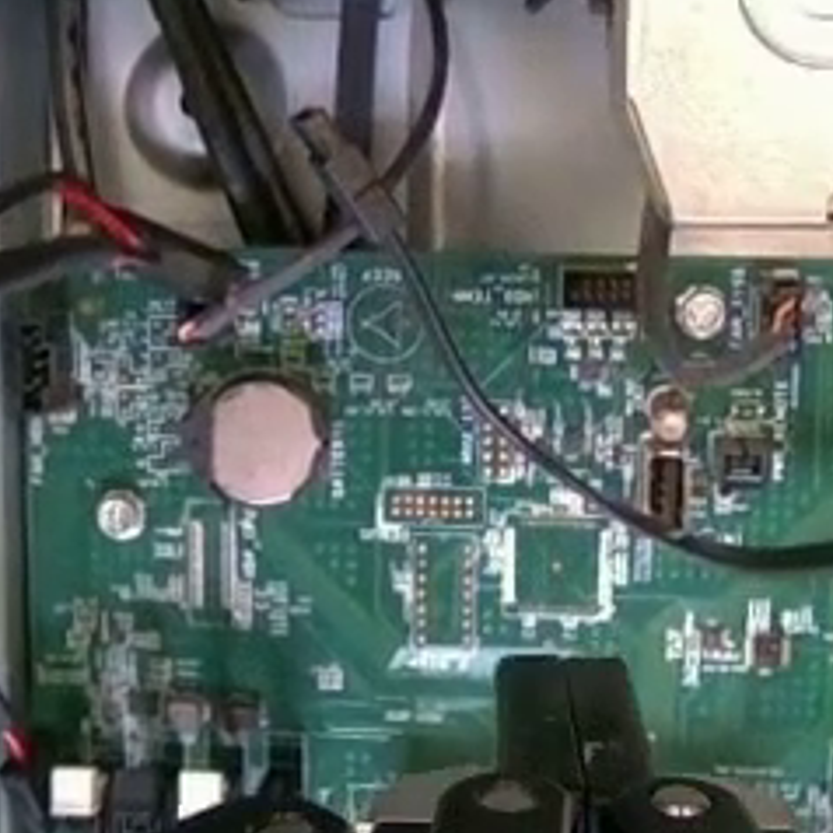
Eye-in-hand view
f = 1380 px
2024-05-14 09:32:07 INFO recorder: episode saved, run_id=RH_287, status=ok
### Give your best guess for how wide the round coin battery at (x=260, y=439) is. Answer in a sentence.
The physical width of the round coin battery at (x=260, y=439) comes out to 23 mm.

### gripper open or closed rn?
It's closed, with the two black fingers touching.

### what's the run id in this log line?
RH_287

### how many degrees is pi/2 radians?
90 degrees

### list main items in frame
circuit board, coin cell, cables, screws, metal panels, gripper fingers

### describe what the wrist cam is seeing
A green circuit board in a metal enclosure with a round coin cell and loose cables, and black gripper fingers at the bottom edge.

